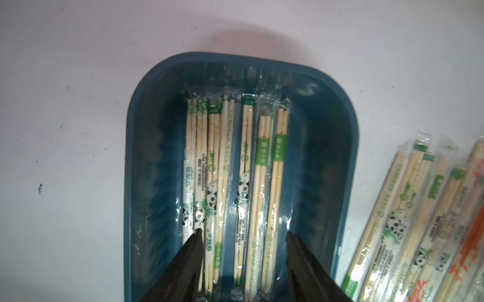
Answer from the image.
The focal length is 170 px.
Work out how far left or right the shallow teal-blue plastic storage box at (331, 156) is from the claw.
Right: 7.6 cm.
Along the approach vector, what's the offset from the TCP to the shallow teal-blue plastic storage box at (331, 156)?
6.4 cm.
